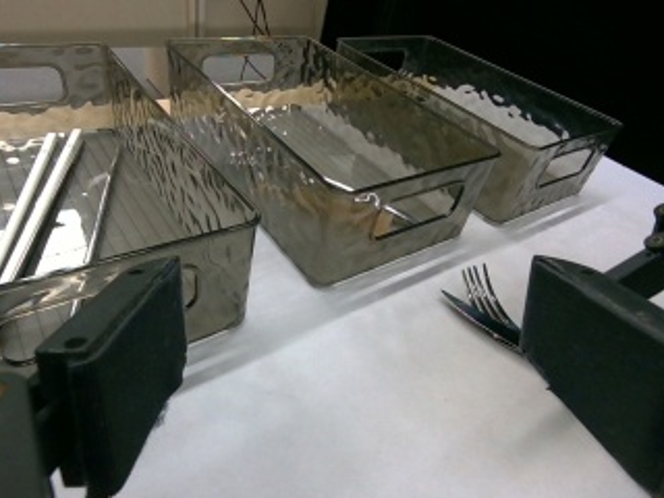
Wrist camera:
Query: Nearer to camera: the spot at pixel 320,198, or the spot at pixel 90,187?
Result: The spot at pixel 320,198 sits closer.
Query: Nearer to camera: the spot at pixel 146,212, or the spot at pixel 42,297?
Result: The spot at pixel 42,297 sits closer.
Query: Nearer to camera: the spot at pixel 335,343, or the spot at pixel 210,67?
Result: The spot at pixel 335,343 sits closer.
Query: Depth of the spot at pixel 63,353 from the viewer in m? Round it.
Result: The spot at pixel 63,353 sits about 0.06 m away.
